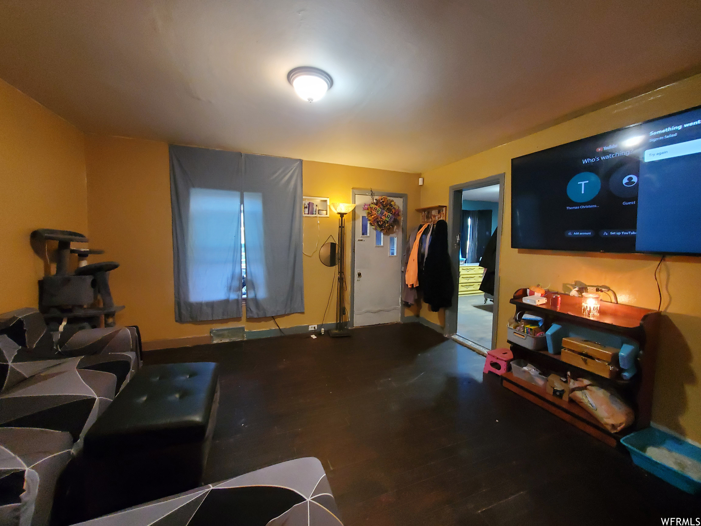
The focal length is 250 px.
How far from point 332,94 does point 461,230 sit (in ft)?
17.5

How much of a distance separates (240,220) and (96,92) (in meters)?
1.58

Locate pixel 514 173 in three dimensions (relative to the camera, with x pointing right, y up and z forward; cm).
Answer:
(165, 90, 252)

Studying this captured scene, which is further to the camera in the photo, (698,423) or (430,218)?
(430,218)

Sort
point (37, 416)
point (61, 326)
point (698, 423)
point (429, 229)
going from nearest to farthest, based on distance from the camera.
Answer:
1. point (37, 416)
2. point (698, 423)
3. point (61, 326)
4. point (429, 229)

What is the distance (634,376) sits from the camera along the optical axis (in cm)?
166

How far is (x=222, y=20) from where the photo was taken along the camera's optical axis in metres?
1.26

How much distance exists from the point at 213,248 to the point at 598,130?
3.93 m

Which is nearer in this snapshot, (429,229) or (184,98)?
(184,98)

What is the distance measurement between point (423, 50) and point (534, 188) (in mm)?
1662

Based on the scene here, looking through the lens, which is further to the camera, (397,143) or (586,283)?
(397,143)

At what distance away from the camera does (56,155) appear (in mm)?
2271

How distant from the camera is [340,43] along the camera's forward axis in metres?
1.39

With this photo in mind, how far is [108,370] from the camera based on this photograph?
164 centimetres

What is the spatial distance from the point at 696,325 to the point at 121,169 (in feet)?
16.6

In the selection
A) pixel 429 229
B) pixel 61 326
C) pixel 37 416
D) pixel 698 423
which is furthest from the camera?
pixel 429 229

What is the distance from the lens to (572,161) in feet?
6.73

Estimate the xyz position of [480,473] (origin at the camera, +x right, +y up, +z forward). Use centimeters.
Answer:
(75, -122, 146)

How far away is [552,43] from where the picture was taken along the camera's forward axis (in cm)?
135

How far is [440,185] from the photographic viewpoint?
146 inches

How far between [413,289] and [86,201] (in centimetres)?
415

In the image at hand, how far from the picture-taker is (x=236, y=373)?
2.49m

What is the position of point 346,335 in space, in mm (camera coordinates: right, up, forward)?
(-56, -1027, 3539)
